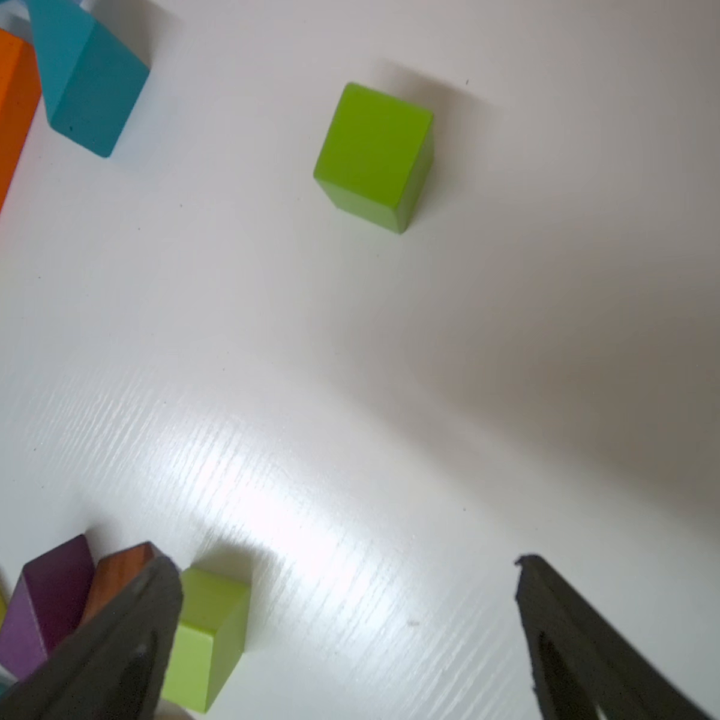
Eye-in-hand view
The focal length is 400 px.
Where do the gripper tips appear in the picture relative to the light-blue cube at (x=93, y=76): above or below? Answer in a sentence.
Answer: The gripper tips appear below the light-blue cube at (x=93, y=76) in the picture.
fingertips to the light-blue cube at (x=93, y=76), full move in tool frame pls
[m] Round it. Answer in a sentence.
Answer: Shift 0.10 metres to the left, 0.11 metres up and 0.12 metres forward.
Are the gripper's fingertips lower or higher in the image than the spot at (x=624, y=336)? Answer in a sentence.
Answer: The gripper's fingertips are lower in the image.
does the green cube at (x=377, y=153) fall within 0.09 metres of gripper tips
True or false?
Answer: false
